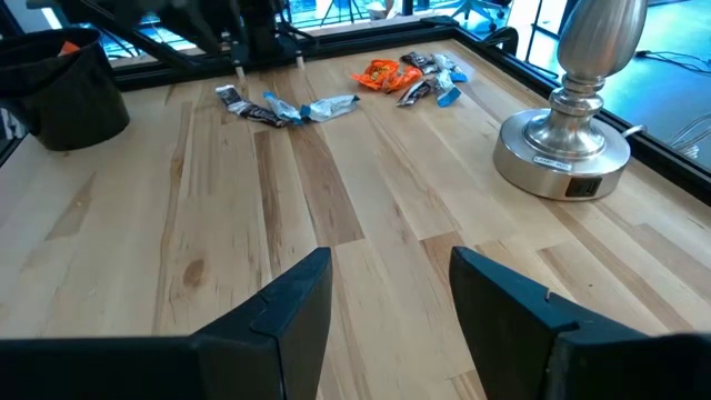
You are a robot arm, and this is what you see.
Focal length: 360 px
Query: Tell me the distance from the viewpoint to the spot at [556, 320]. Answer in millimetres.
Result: Looks like 62 millimetres.
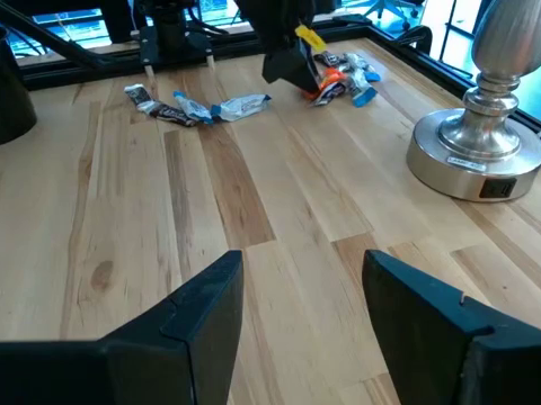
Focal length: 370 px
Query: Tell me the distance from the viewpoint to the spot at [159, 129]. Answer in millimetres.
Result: Looks like 491 millimetres.
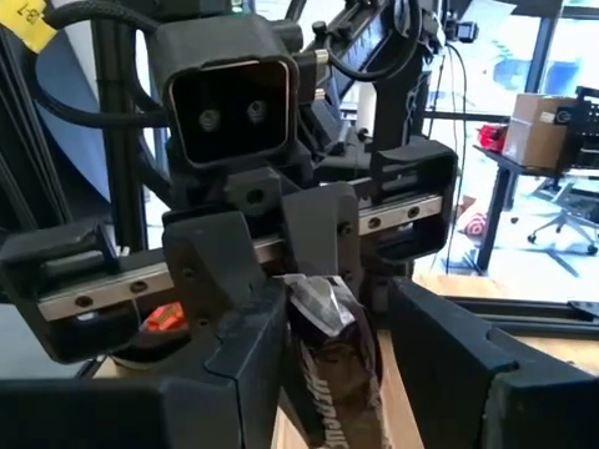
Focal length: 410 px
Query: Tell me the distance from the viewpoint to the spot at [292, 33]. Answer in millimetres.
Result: Looks like 156 millimetres.
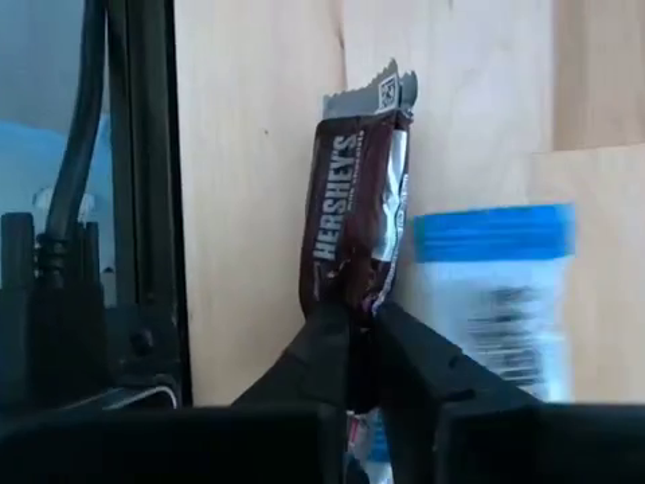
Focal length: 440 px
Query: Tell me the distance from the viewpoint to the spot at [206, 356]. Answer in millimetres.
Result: Looks like 119 millimetres.
